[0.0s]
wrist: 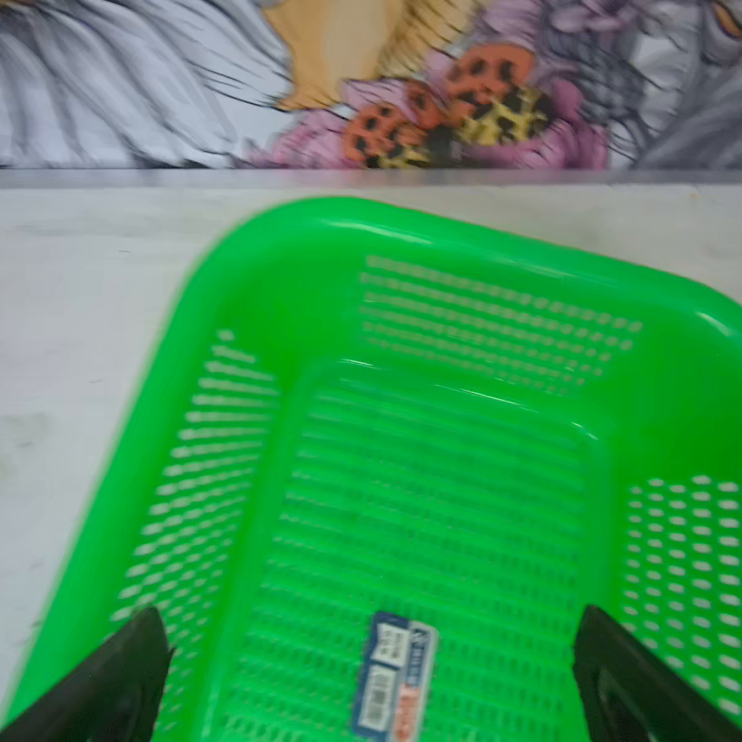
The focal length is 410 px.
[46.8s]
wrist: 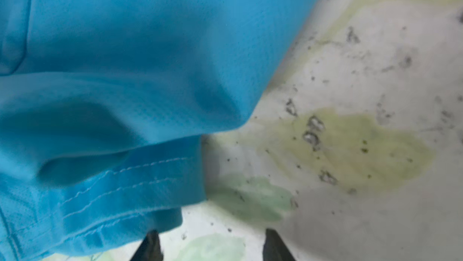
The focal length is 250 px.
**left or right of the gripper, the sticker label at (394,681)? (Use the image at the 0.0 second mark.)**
right

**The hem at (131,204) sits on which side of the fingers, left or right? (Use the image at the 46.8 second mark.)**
left

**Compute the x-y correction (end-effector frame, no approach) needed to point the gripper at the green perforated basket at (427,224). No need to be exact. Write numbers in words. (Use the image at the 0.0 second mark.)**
twenty-eight millimetres right, sixty-seven millimetres up

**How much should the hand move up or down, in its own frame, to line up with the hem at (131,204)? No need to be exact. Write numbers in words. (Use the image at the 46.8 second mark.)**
thirteen millimetres up

